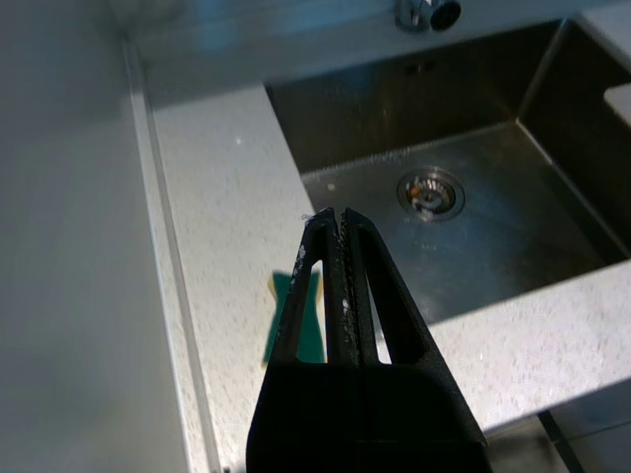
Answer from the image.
Operator: Depth estimate for the counter @ (231,198), please. Report lengths in centimetres. Tell me briefly.
Robot: It's roughly 51.1cm from the lens.
Operator: Of the spot at (192,351) and the spot at (103,387), which has the smaller depth? Tell me briefly.
Robot: The spot at (103,387) is in front.
Operator: Say the depth of the spot at (619,203). Report lengths in centimetres. Tell me briefly.
Robot: 67.0cm, roughly.
Operator: What's the depth of the spot at (492,178) in this frame, in centimetres? Tell me briefly.
Robot: Looks like 80.2cm.
Operator: Guess how far the spot at (596,295) is from the lens. Report lengths in centimetres. Tell me briefly.
Robot: 44.9cm.
Operator: What depth does the camera see the spot at (258,41) at, in centimetres? Tell me briefly.
Robot: I'd say 66.3cm.
Operator: Estimate the distance between the camera and the spot at (475,215). Report lengths in centimetres. Tell me briefly.
Robot: I'd say 76.1cm.
